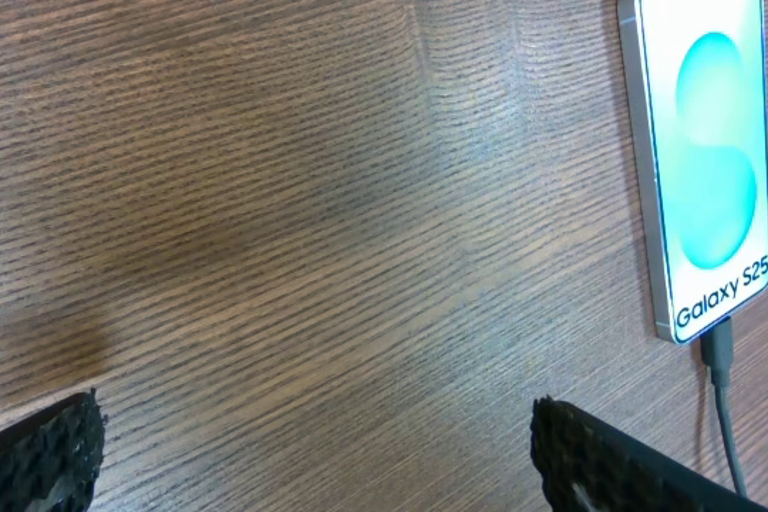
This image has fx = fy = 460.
- How far do the fingertips need to slide left or right to match up with the phone seen at (693,40)? Measure in metres.
- Right: 0.135 metres
- If the gripper moves 0.067 metres in the direction it points, is it still short of the phone seen at (693,40), or not? Reply YES or NO.
- YES
- In the gripper's frame, what's the up/down move from the current aim to the phone seen at (693,40)? Measure in metres.
- Up: 0.070 metres
